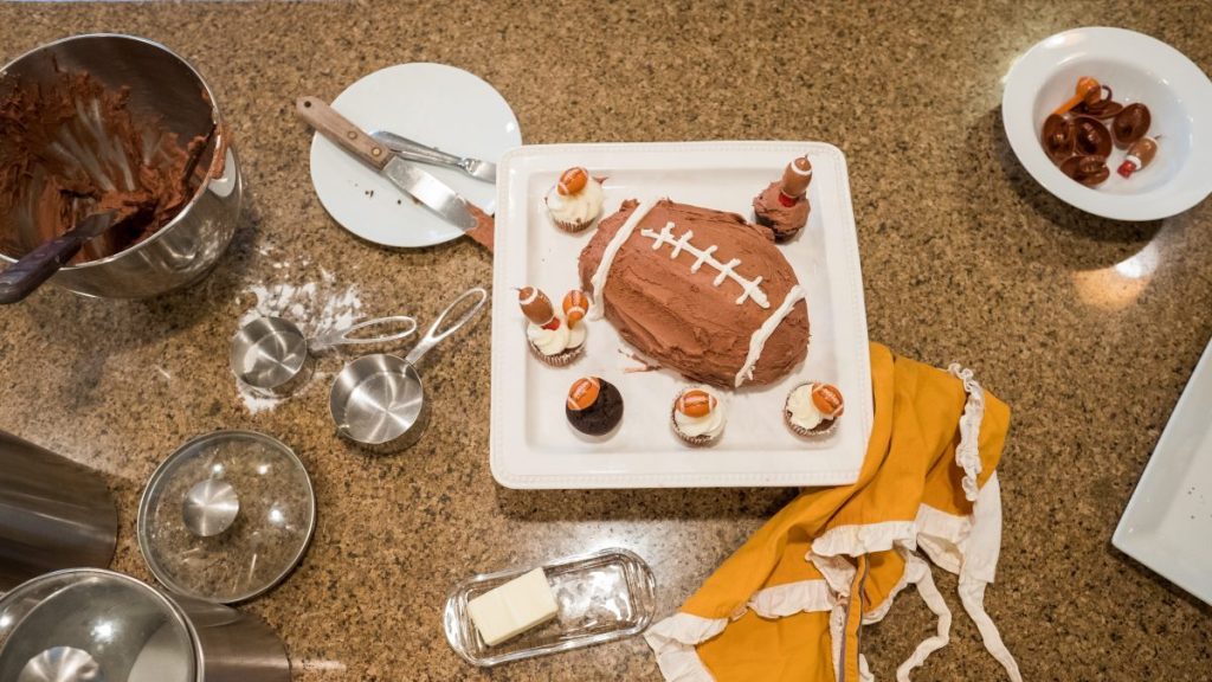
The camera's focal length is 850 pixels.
The distance between the camera and the glass butter dish at (x=578, y=599) comes out to 74.9 cm.
The distance between the camera and the white square serving platter at (x=653, y=393) comes out to 77.1 cm.
The distance between the camera and the football shaped cake at (x=697, y=291) comes out to 74.2 cm.
The distance between the camera and the metal measuring cup at (x=291, y=349) comes out to 81.2 cm.
The distance between the camera and the offset frosting spatula at (x=399, y=171) comes out to 84.9 cm.
The distance between the camera and the white round plate at (x=423, y=122) comes out to 89.2 cm.
